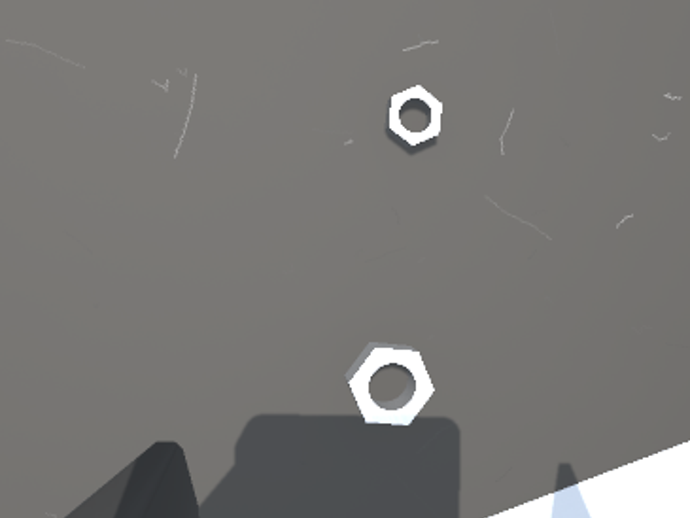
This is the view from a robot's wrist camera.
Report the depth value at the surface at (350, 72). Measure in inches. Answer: 7.7 inches
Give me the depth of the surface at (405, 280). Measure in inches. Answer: 7.8 inches
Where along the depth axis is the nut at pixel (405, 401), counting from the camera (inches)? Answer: 7.6 inches
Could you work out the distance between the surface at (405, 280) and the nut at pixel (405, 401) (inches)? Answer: 1.3 inches
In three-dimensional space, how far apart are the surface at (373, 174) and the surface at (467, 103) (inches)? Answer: 1.2 inches
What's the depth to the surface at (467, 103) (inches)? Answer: 7.8 inches
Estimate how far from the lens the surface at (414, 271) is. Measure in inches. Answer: 7.9 inches
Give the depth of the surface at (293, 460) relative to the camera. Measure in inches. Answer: 7.8 inches
